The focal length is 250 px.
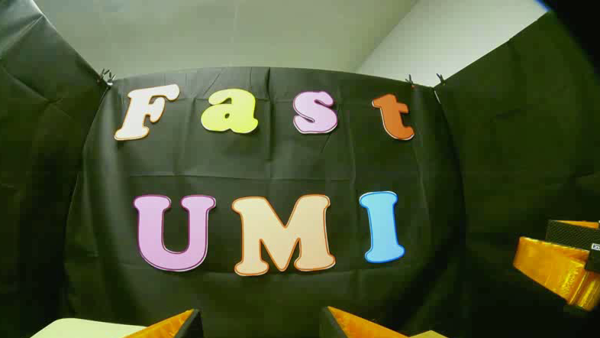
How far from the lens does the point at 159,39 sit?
5.069 ft

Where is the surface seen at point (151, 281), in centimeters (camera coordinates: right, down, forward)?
(-50.0, 43.1, 62.7)

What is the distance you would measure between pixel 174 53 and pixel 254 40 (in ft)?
2.423

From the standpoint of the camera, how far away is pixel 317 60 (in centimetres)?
209.7

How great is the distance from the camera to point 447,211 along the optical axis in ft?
2.640

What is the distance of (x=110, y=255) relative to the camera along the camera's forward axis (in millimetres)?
629

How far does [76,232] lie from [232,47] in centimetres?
197.6

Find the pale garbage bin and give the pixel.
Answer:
(69, 336)

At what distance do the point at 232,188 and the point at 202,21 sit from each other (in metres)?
1.687

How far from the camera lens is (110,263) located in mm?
619

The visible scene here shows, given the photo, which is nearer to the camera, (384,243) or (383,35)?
(384,243)

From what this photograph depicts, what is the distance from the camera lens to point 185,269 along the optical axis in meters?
0.660

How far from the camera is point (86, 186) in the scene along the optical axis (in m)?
0.682

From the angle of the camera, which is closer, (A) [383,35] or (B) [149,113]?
(B) [149,113]

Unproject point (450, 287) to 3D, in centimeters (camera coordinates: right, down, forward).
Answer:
(60.1, 47.5, 68.4)

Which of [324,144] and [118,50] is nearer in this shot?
[324,144]

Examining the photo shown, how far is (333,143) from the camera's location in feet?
2.960

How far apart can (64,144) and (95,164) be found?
175 millimetres
